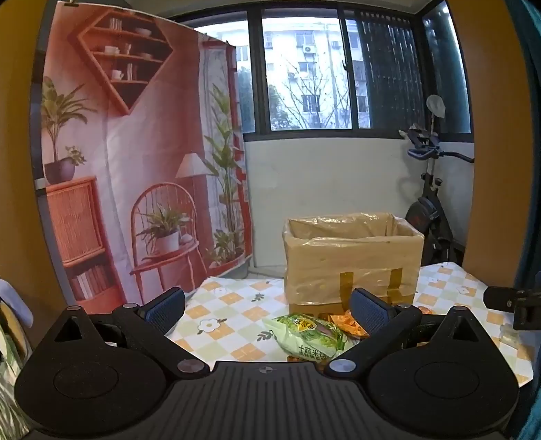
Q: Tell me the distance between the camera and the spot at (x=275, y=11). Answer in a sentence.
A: I'd say 5.7 ft.
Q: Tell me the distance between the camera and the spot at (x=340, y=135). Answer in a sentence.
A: I'd say 6.2 ft.
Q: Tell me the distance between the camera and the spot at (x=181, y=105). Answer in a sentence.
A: I'd say 3.9 ft.
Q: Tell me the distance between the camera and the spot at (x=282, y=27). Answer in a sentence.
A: I'd say 5.8 ft.
